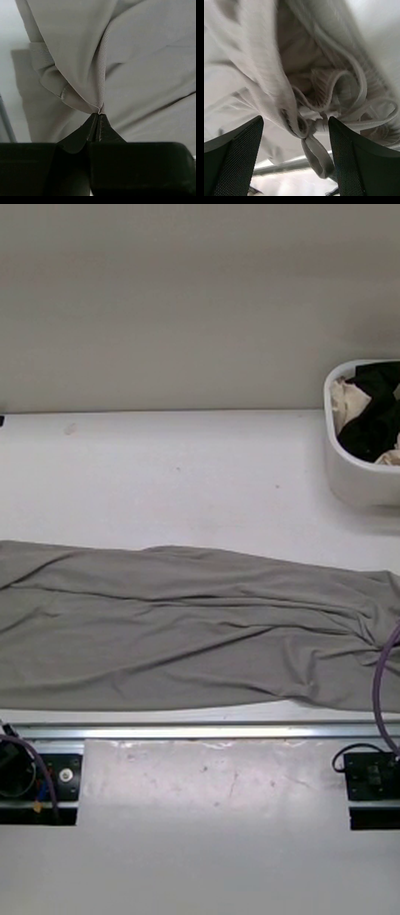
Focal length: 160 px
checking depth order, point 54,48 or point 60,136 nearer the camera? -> point 54,48
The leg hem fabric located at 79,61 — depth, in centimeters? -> 17 cm
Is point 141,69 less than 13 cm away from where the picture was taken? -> no
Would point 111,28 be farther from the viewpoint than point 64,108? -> no
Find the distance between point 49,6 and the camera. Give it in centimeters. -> 15 cm
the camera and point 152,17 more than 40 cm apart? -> no
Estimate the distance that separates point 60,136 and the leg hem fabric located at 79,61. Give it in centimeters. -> 12 cm
